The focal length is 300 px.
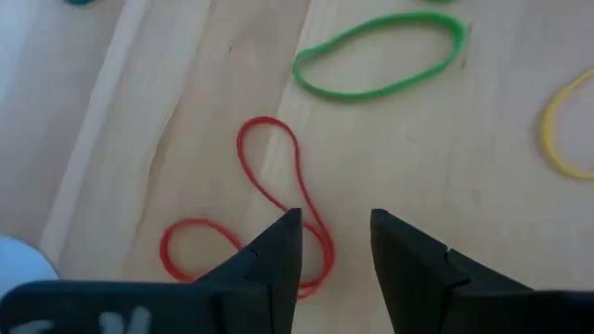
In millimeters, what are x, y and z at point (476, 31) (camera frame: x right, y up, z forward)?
(78, 62, 132)

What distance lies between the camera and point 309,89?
13.6 centimetres

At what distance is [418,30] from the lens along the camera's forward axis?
5.29 inches

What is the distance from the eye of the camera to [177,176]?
0.137 m

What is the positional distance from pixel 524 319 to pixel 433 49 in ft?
0.401

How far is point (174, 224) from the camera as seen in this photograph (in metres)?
0.134

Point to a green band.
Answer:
(380, 56)

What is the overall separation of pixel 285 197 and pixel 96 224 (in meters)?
0.089

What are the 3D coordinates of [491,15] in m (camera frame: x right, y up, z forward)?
(0.085, 0.069, 0.132)

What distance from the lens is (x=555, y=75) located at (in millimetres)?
126

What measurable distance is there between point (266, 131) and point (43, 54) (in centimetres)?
12.5

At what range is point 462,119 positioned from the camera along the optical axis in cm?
12.8

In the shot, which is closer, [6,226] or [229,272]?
[229,272]

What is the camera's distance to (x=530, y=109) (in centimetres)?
12.5

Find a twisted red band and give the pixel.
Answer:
(279, 176)

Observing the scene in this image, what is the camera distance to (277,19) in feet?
0.465

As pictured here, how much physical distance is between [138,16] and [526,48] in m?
0.182

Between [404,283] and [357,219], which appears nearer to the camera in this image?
[404,283]

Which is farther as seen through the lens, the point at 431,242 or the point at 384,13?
the point at 384,13
